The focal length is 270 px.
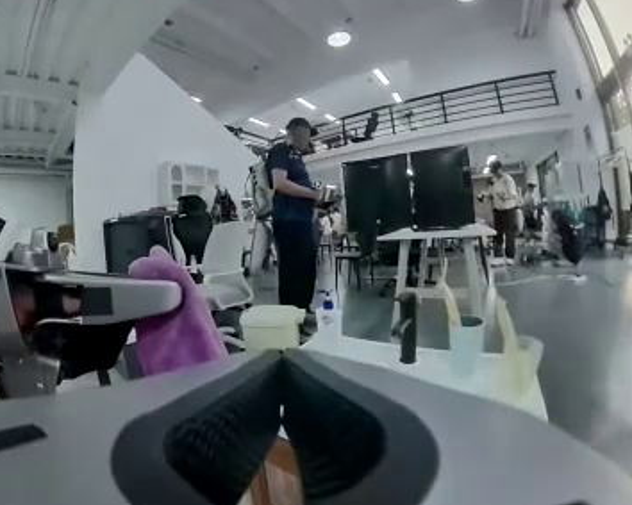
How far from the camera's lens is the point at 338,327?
778 mm

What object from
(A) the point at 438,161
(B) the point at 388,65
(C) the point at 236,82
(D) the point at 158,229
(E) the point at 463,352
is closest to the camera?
(E) the point at 463,352

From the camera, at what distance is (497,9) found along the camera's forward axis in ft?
13.381

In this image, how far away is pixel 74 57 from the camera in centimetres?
155.8

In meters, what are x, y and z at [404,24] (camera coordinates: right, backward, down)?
(2.339, -5.137, -5.471)

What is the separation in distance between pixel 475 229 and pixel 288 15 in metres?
6.886

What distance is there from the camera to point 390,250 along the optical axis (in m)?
2.968

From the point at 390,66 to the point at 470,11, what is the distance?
8.019ft

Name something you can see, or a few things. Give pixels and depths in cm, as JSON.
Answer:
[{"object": "cloth", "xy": [170, 323], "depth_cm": 19.3}]

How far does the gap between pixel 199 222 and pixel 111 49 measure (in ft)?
5.615

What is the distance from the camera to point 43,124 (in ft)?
8.070

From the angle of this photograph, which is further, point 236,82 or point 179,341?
point 236,82

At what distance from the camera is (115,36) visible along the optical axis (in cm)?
137.1

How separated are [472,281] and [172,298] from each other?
4.654 feet

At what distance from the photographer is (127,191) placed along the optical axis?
287.7 cm

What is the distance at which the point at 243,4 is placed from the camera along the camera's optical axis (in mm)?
4474

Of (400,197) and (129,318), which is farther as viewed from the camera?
(400,197)

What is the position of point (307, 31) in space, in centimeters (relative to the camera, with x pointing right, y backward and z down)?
(-7.4, -576.8, -585.0)
